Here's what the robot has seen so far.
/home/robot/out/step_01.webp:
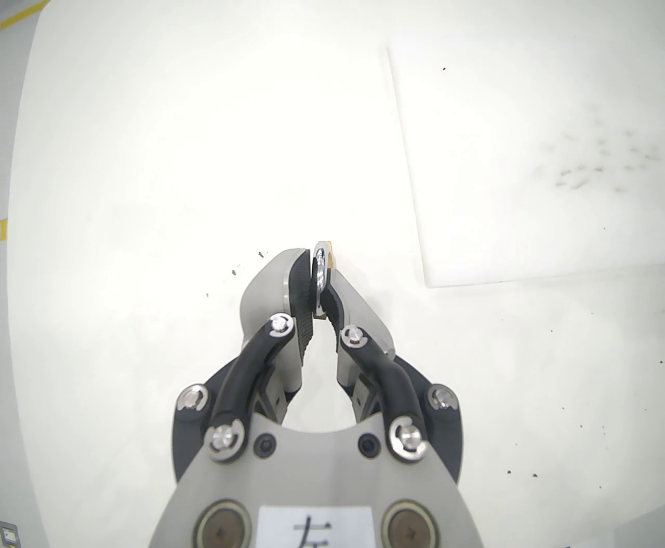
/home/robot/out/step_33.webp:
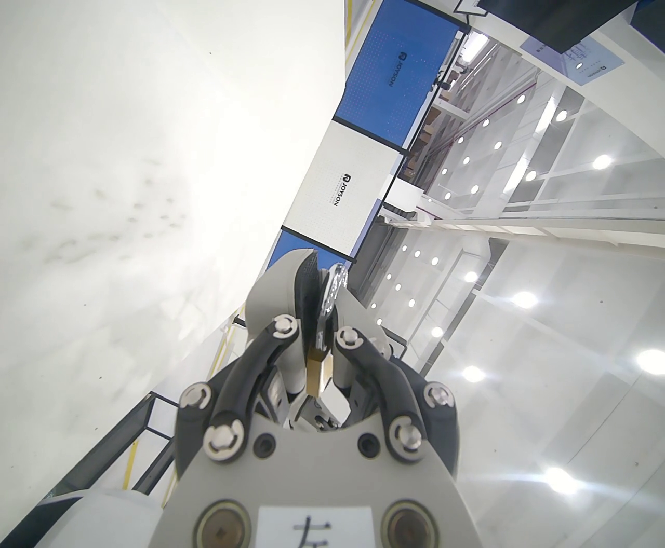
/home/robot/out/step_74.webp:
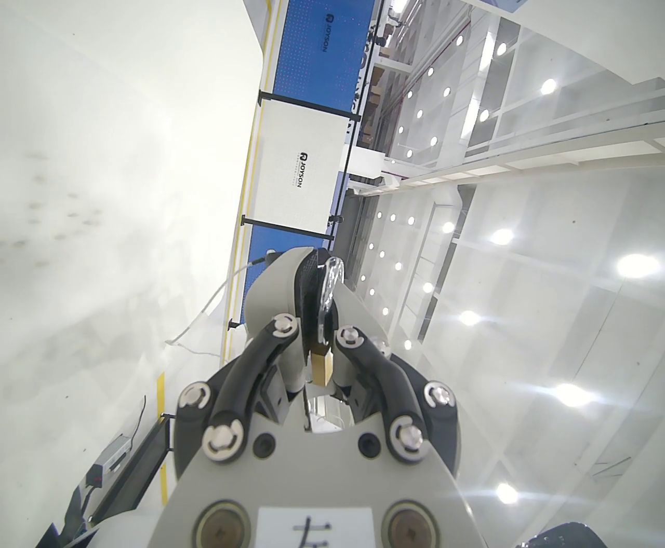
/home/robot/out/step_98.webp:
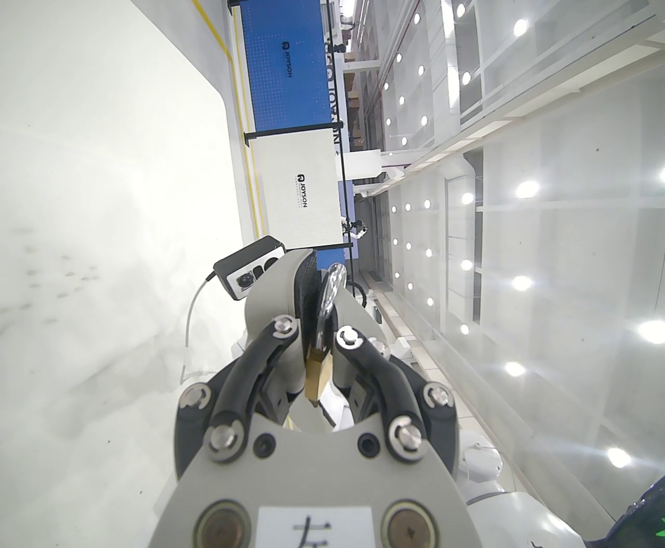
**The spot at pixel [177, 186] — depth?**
It's 35.7 cm away.

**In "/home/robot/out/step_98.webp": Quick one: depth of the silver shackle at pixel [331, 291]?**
Estimated at 11.1 cm.

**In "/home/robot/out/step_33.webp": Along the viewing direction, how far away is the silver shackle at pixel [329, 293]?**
I'd estimate 11.5 cm.

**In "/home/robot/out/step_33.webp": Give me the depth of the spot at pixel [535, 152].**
Roughly 426.9 cm.

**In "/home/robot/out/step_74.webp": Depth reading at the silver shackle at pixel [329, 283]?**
The camera is 11.4 cm from the silver shackle at pixel [329, 283].

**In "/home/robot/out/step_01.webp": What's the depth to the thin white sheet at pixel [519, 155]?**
Its depth is about 17.1 cm.

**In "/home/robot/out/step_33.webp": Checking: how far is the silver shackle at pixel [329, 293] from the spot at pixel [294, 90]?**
I'd say 29.4 cm.

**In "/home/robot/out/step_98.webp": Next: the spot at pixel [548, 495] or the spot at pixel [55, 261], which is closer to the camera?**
The spot at pixel [55, 261] sits closer.

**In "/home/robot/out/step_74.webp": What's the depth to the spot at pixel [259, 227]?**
Roughly 315.2 cm from the viewpoint.

